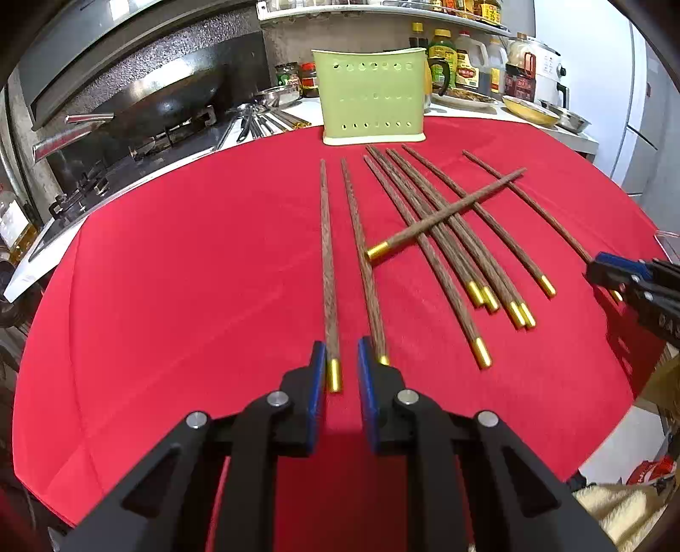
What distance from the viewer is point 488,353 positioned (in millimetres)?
117

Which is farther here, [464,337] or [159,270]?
[159,270]

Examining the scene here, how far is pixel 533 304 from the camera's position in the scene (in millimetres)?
134

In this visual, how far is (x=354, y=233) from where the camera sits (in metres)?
0.189

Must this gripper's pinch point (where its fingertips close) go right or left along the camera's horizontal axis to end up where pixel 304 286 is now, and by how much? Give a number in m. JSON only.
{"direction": "left", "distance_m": 0.021}

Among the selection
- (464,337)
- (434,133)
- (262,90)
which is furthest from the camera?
(262,90)

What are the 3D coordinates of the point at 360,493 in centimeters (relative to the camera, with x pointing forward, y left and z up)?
(8.6, -0.9, -8.9)

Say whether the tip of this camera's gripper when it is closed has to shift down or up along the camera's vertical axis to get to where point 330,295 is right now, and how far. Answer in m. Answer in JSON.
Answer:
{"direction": "up", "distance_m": 0.029}

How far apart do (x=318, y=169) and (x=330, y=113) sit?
0.299 feet

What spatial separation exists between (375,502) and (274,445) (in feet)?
0.204

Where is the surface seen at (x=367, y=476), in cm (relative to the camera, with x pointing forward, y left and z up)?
(9.1, -1.2, -8.3)

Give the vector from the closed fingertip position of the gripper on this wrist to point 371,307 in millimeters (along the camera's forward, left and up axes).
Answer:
(11, -18, 23)

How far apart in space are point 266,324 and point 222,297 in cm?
4.2

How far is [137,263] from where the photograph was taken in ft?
0.654

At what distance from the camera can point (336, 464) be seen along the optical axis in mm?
96

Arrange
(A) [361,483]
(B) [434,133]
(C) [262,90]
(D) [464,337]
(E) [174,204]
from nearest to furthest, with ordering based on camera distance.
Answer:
1. (A) [361,483]
2. (D) [464,337]
3. (E) [174,204]
4. (B) [434,133]
5. (C) [262,90]

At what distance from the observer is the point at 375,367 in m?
0.102

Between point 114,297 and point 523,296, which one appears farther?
point 114,297

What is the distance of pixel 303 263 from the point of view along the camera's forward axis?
174mm

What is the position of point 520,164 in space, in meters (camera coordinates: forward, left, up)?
(0.259, -0.243, 0.163)

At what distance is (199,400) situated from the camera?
0.387ft

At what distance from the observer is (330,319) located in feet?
0.463

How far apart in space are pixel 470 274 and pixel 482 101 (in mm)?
618

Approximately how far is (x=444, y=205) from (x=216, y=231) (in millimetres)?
196

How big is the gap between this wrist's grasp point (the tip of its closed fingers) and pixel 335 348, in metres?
0.003

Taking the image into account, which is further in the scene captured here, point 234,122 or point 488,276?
point 234,122

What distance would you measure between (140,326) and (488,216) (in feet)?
0.937
